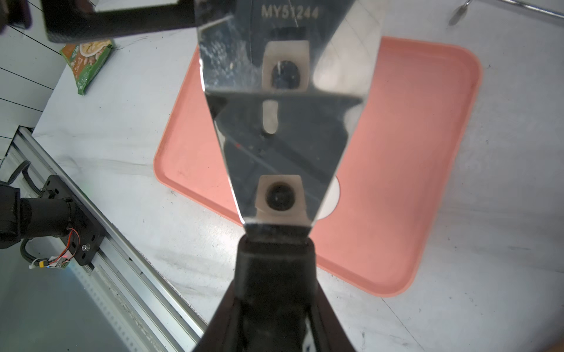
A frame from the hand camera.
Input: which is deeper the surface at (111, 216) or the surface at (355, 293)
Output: The surface at (111, 216).
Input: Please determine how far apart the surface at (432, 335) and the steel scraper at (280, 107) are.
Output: 26.7 centimeters.
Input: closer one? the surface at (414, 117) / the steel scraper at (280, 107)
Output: The steel scraper at (280, 107).
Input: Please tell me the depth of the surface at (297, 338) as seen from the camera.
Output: 6.1 centimeters.
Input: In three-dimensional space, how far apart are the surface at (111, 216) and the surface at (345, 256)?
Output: 40.1 centimeters.
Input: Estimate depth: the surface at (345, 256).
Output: 23.0 centimeters.
